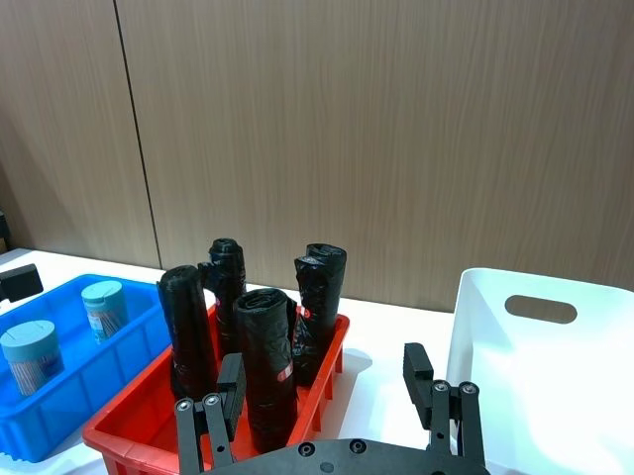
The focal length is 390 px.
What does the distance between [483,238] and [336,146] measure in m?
0.24

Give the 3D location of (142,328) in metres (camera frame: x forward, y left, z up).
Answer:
(0.469, 0.209, -0.109)

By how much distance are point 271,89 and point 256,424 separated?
0.44 metres

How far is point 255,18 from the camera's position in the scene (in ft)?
1.76

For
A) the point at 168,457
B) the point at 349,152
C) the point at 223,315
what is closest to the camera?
the point at 168,457

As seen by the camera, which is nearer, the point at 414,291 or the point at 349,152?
the point at 349,152

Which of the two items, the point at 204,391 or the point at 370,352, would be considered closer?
the point at 204,391

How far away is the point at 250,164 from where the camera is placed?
61.7cm

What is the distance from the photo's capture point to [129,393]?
35.2 cm

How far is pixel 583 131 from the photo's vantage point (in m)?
0.46

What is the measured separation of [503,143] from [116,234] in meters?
0.69

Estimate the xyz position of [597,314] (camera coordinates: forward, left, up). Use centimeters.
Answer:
(44.5, -32.6, -8.8)

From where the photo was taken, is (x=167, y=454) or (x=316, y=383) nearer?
(x=167, y=454)

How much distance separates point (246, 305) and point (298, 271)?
109 millimetres

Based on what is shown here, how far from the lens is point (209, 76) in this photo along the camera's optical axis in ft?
1.93

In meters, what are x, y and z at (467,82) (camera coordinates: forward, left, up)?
(0.480, -0.188, 0.193)

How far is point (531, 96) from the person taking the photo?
0.46 m

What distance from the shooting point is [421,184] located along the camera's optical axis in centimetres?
54.4

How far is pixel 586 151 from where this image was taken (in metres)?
0.47

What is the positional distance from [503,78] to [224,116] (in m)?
0.39

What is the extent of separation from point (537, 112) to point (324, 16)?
29.4 cm

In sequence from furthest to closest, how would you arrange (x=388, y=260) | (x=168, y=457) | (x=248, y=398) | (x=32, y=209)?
1. (x=32, y=209)
2. (x=388, y=260)
3. (x=248, y=398)
4. (x=168, y=457)

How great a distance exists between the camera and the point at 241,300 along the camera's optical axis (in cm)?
32.6
